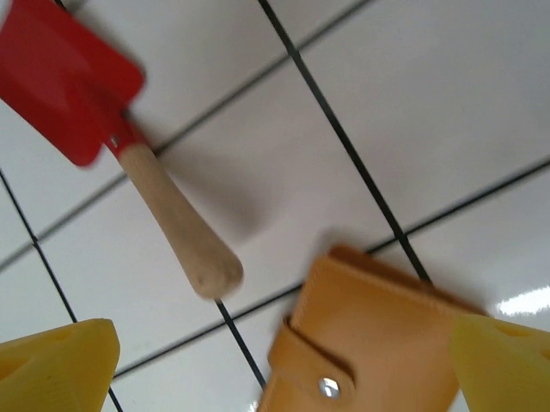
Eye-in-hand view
Q1. what depth is the spot at pixel (397, 102) at
A1. about 15.0 cm

Q2. How much distance separates the camera from the spot at pixel (494, 151)?
A2. about 14.1 cm

Q3. is the camera less than 20 cm away from the spot at pixel (361, 89)
Reply YES or NO.
A3. YES

Q4. For this image, determine the depth of the spot at pixel (369, 181).
A4. about 15.6 cm

